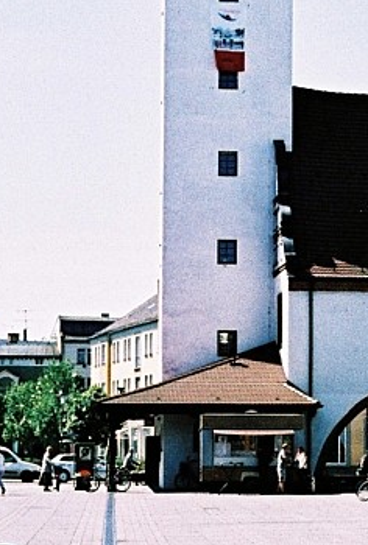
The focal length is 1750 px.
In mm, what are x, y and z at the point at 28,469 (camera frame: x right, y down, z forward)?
(-7034, 8956, 80413)

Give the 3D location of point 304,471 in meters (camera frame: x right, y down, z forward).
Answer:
(3.96, 6.50, 57.35)

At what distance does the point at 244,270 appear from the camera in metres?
64.1

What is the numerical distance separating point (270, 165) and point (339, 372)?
28.6ft

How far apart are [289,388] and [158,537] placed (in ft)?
94.1

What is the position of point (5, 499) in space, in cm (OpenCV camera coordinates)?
(-537, 684, 5345)

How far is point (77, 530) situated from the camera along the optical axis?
115 ft

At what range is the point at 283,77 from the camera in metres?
64.7

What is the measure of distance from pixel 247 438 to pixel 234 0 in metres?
16.8

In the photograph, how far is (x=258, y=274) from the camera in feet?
210

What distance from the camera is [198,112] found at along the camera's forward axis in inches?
2528

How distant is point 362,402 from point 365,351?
5.86 ft

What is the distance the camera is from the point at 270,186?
6441 cm

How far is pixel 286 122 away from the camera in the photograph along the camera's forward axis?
64.7m

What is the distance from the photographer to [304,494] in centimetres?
5666

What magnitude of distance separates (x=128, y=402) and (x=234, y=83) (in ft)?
43.5

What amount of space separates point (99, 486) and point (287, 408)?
944cm

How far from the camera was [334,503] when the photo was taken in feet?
158
